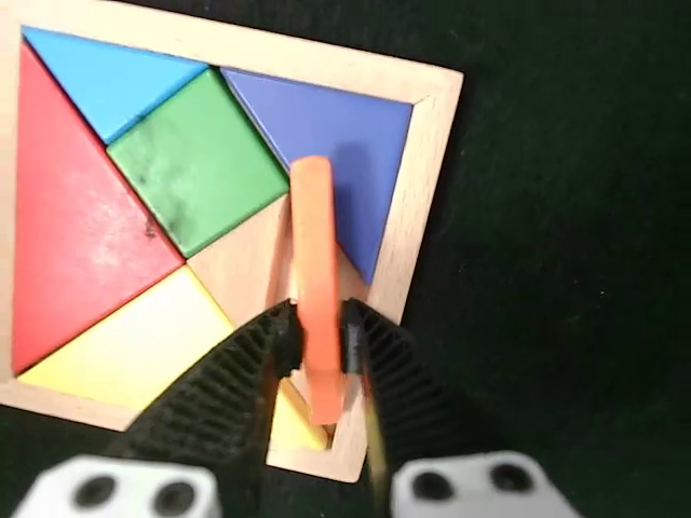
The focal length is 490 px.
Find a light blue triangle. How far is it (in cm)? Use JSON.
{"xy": [109, 76], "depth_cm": 12.9}
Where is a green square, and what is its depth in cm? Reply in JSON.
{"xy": [200, 173], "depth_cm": 13.3}
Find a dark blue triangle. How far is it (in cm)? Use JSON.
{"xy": [334, 124], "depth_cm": 12.8}
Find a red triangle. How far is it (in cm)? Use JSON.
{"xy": [76, 247], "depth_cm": 14.3}
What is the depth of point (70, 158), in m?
0.14
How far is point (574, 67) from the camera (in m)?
0.12
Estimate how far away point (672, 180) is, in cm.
12.9
